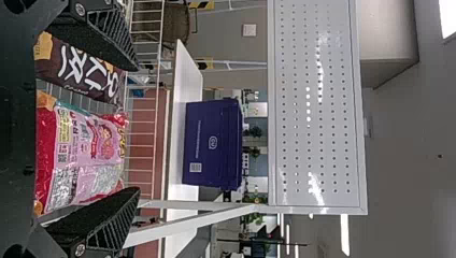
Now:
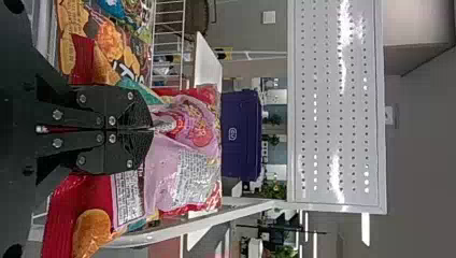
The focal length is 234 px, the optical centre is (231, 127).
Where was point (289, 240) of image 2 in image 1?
[271, 253]
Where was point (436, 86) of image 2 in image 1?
[404, 98]
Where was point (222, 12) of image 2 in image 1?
[203, 23]
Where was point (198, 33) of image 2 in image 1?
[178, 41]
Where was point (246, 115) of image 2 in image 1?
[227, 123]
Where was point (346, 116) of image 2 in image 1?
[326, 117]
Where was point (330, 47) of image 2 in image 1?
[309, 51]
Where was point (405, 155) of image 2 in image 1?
[380, 164]
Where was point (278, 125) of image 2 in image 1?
[258, 137]
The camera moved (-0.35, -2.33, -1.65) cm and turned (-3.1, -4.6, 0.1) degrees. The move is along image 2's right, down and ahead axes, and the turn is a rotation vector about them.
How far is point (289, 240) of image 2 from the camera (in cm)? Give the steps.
In image 1: (271, 253)
Lens distortion: small
Without the rotation = (271, 253) rotated by (3.1, 4.6, -0.1) degrees = (289, 239)
Disparity in y = 239 - 240 = -1 px, too small to triangulate
Depth ~ 658.1 cm
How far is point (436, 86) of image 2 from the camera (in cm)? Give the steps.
In image 1: (404, 98)
Lens distortion: small
Without the rotation = (404, 98) rotated by (3.1, 4.6, -0.1) degrees = (437, 82)
Disparity in y = 82 - 86 = -4 px, too small to triangulate
Depth ~ 212.9 cm
